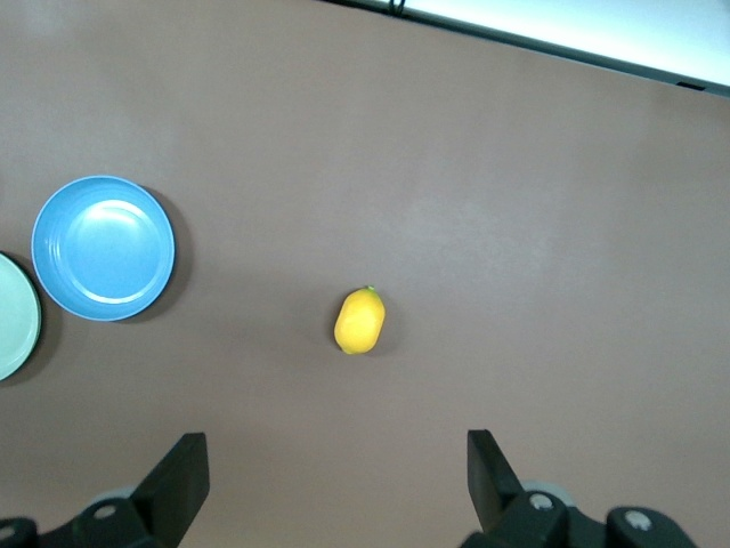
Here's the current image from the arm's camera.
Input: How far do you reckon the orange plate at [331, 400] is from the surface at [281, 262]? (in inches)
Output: orange plate not visible
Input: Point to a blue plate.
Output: [103, 247]
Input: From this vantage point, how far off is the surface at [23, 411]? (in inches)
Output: 25.1 inches
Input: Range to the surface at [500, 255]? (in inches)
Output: 23.7 inches
